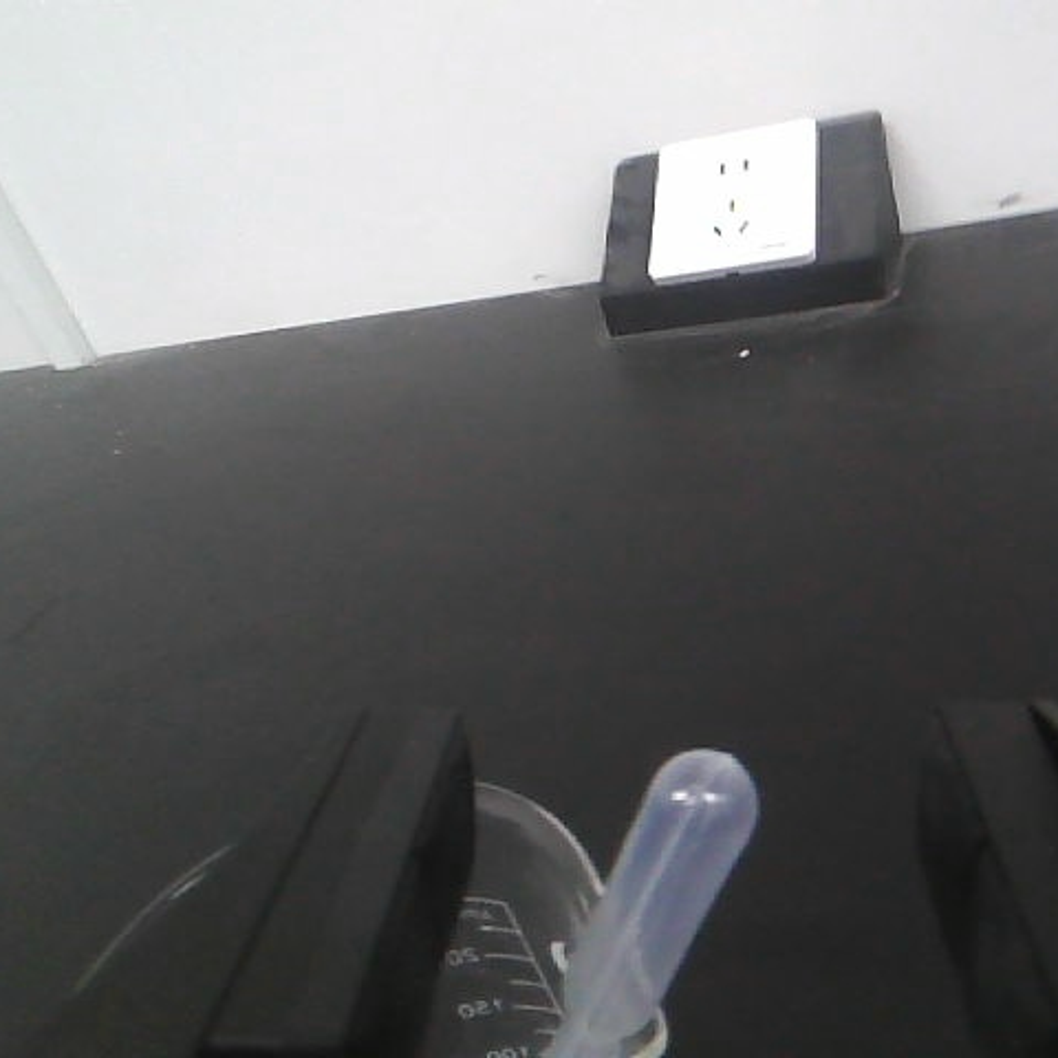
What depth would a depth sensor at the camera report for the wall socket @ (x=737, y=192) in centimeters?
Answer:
56.4 cm.
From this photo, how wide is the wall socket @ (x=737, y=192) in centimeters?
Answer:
8.8 cm.
